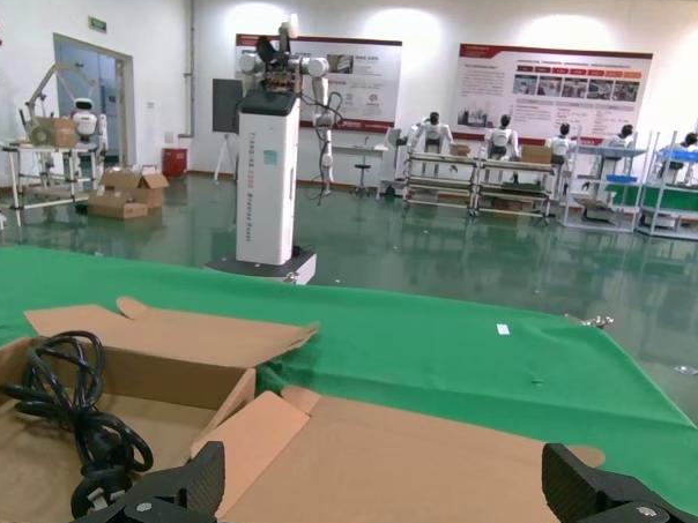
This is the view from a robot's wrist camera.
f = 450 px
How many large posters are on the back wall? Two posters
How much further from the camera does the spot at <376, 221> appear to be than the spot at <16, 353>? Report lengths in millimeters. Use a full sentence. The distance from the camera to the spot at <376, 221> exceeds that to the spot at <16, 353> by 4908 mm.
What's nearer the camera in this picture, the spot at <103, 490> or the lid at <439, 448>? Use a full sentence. Looking at the spot at <103, 490> and the lid at <439, 448>, the camera sits closer to the spot at <103, 490>.
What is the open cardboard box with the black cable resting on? A table with a green cloth
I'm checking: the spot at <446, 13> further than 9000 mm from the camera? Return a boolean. false
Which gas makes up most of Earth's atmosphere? Nitrogen
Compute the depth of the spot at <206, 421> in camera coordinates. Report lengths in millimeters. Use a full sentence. In this image, the depth of the spot at <206, 421> is roughly 432 mm.
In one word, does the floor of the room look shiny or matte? Shiny
